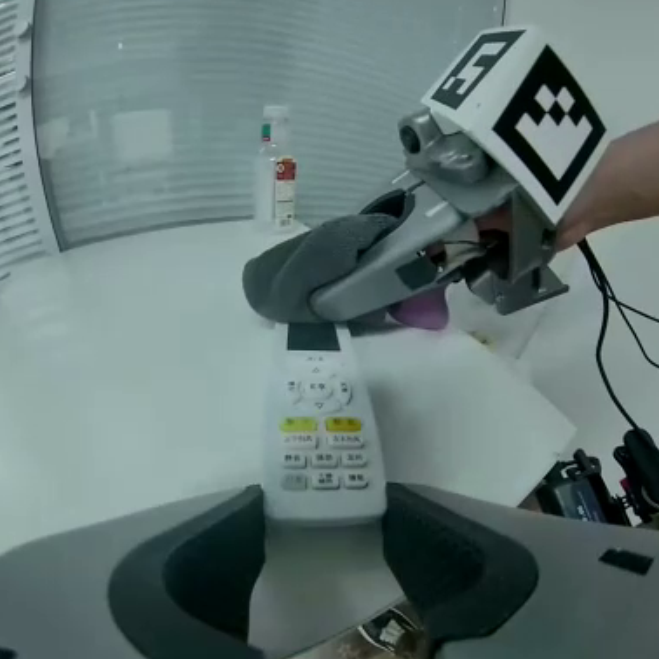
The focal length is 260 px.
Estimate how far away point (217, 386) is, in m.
0.163
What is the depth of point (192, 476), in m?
0.115
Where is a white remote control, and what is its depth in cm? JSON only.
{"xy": [325, 468], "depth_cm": 9.9}
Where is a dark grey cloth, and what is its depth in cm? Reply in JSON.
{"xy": [281, 279], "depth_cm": 16.2}
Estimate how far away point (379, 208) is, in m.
0.171
